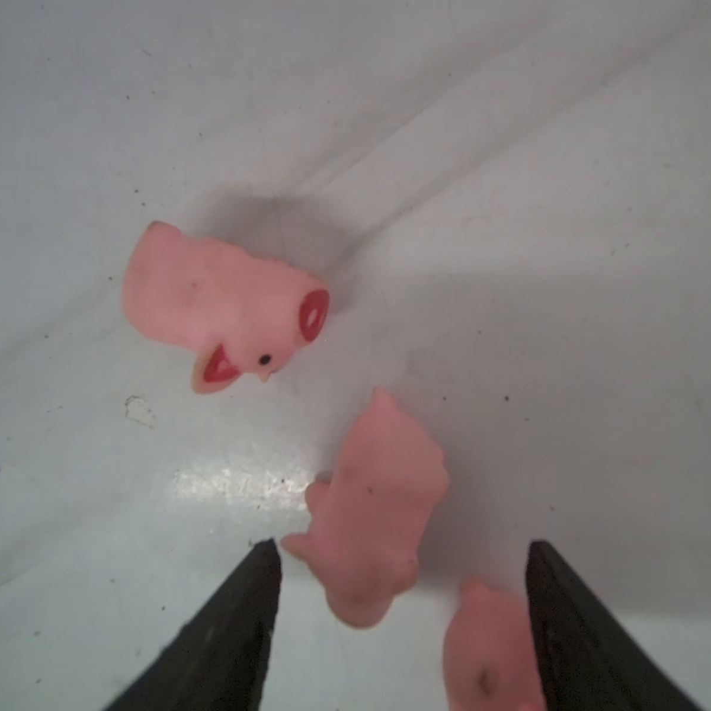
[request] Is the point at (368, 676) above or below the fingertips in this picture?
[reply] below
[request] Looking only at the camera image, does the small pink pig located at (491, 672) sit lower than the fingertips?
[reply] yes
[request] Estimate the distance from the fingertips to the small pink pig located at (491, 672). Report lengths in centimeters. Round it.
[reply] 4 centimeters
